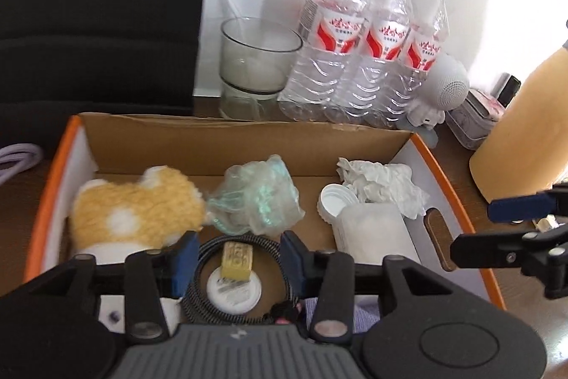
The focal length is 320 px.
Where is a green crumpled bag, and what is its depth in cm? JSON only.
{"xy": [258, 198], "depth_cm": 22.7}
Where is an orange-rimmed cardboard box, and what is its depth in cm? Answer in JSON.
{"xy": [250, 142], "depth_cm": 27.5}
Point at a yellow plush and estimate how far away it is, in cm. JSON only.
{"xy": [134, 209], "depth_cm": 20.3}
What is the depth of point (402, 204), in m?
0.28
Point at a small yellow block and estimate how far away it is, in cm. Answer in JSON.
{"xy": [238, 258], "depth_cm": 22.6}
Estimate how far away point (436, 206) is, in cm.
26.2
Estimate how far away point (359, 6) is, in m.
0.29
